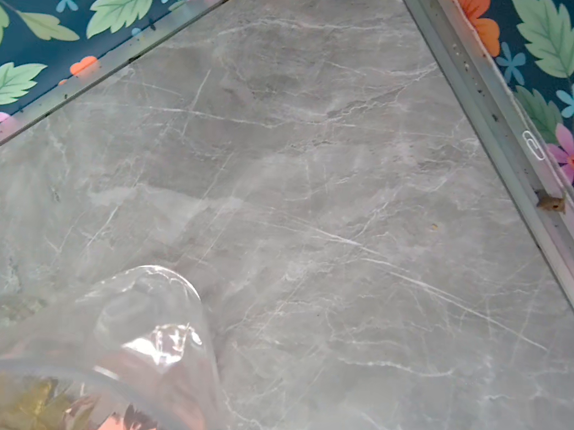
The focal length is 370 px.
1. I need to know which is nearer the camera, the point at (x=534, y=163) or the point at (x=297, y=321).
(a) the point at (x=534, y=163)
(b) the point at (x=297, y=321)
b
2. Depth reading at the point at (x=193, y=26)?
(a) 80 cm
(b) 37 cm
b
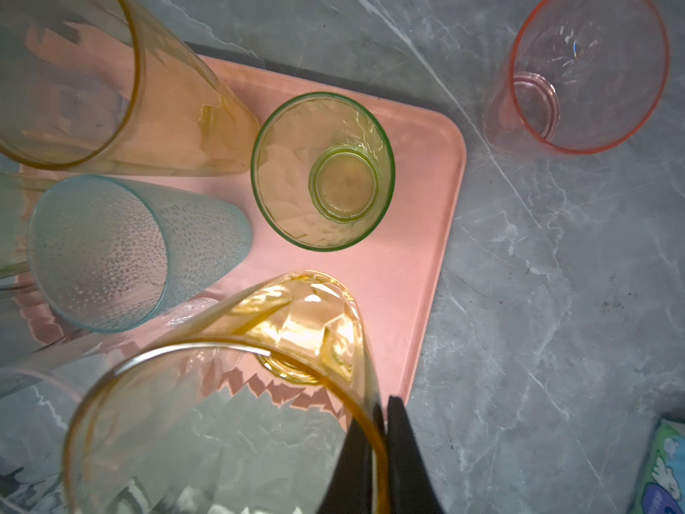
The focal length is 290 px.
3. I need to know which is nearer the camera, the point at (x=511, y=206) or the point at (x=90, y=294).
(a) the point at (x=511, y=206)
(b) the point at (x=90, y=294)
b
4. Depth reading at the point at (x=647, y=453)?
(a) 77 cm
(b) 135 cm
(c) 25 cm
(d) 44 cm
c
